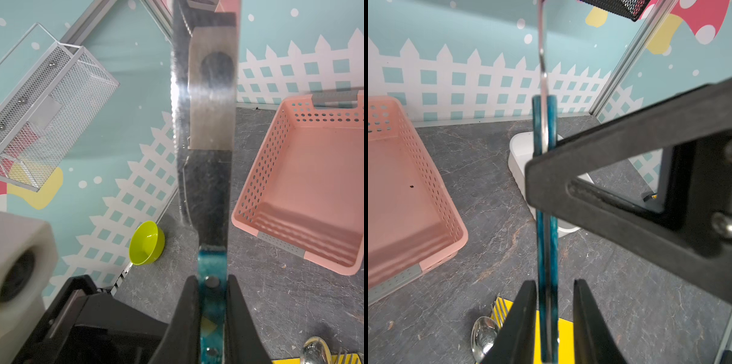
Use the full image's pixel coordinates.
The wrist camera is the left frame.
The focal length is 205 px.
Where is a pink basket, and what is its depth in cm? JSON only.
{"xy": [319, 164], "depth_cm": 43.2}
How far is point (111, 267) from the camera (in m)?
0.664
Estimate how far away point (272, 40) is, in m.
0.455
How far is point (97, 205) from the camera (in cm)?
58.8
